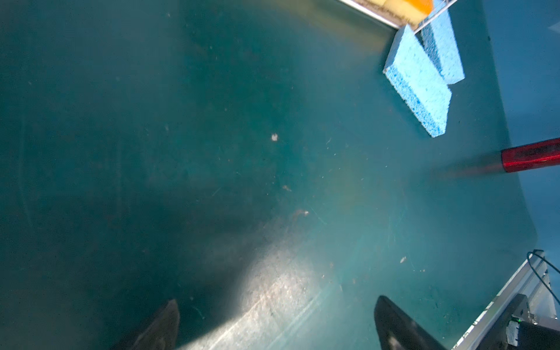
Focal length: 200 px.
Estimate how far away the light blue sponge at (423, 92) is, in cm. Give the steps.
True size ≈ 12.4 cm
Endpoints: (392, 43), (445, 126)
Size in the image = √((445 - 392)² + (126 - 43)²) = 98 px
Depth = focal length × true size / size in the image = 200 × 12.4 / 98 = 25.3 cm
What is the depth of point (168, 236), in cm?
11.4
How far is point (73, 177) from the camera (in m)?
0.097
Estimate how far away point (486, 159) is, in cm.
35.9
